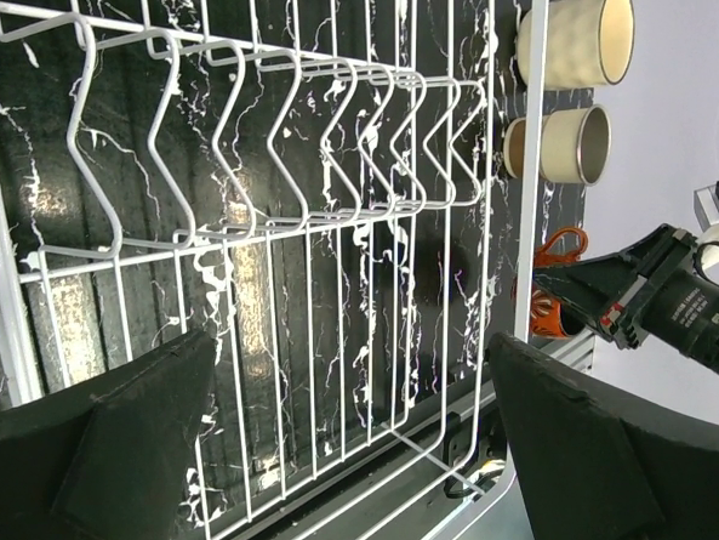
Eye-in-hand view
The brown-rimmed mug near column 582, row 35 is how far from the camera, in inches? approx. 17.0 inches
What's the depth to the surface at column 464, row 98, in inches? approx. 17.4 inches
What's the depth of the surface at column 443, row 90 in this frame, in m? approx. 0.418 metres
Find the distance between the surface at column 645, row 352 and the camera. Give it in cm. approx. 73.2 centimetres
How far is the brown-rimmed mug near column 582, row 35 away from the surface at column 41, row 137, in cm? approx. 43.9 centimetres
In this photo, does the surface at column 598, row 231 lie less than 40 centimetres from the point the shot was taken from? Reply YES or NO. NO
